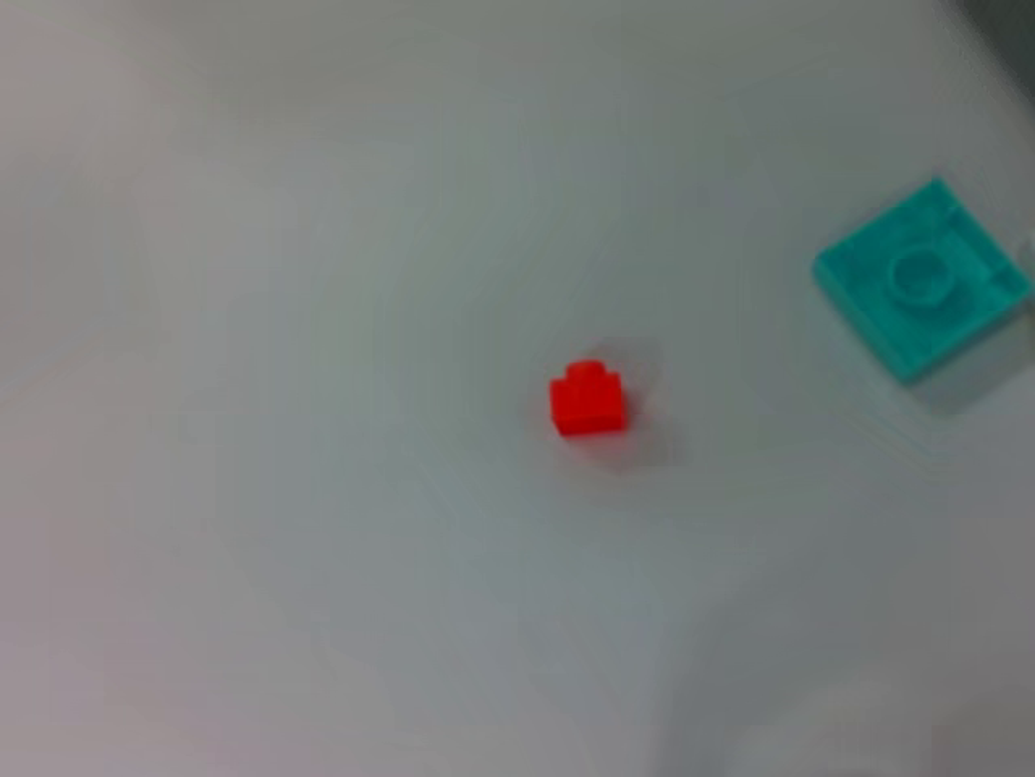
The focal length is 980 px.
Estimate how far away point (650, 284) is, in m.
0.231
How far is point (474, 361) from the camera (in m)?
0.232
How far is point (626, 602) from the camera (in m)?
0.212
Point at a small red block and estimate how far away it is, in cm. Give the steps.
Pixel: (586, 400)
Opposite edges: (548, 403), (626, 393)
Size in the image = sqrt((626 - 548)^2 + (403 - 393)^2) = 79 px
True size ≈ 1.7 cm
Distance = focal length * true size / size in the image = 980 * 1.7 / 79 = 21.1 cm
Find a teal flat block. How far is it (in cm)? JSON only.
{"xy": [922, 280], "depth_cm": 21.5}
